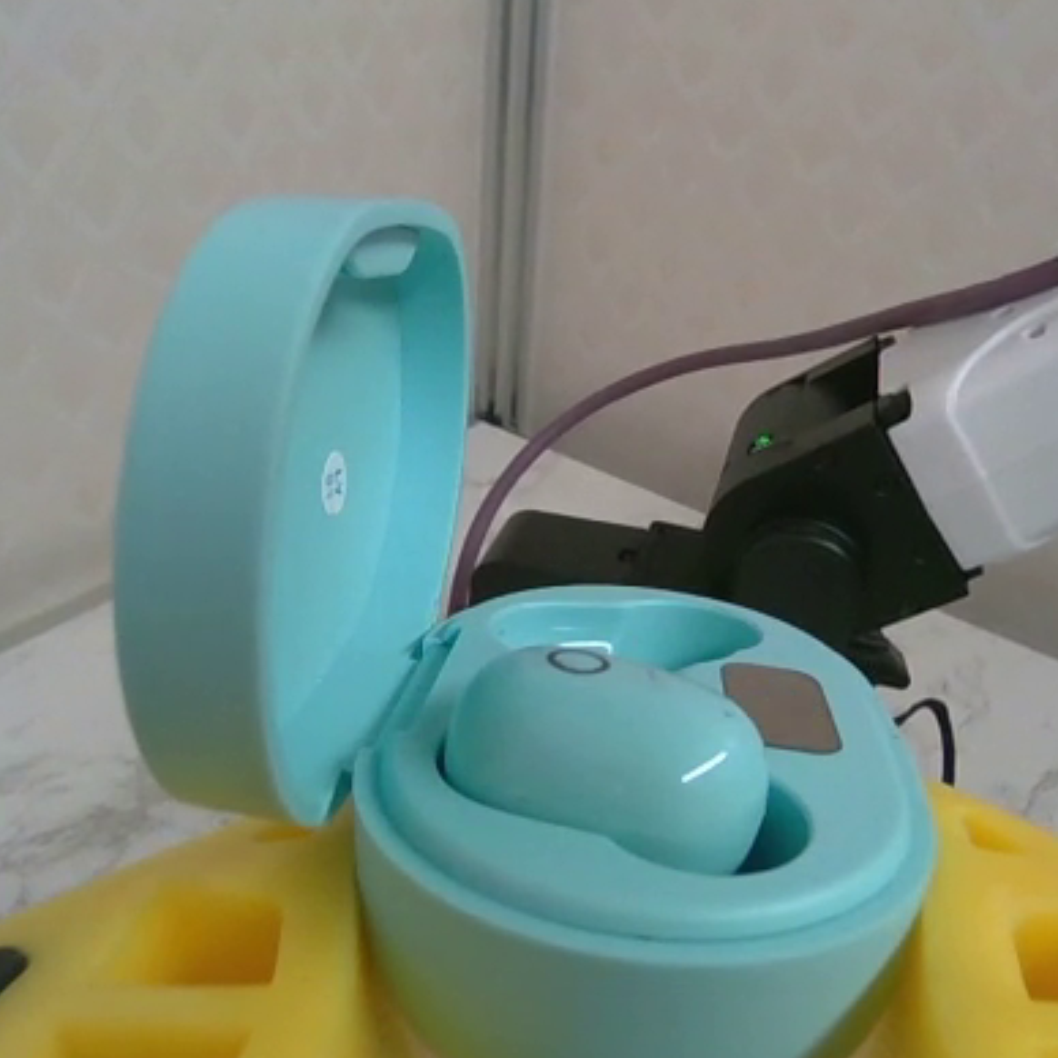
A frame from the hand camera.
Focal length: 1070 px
If motion from the earbud located at (593, 740)'s position to the lid's position continued one more equal step, would it end up to the right or left of the lid? Answer: left
If this photo were mirrored top-to-bottom, would the lid appear on the right or left of the earbud located at (593, 740)? Answer: left
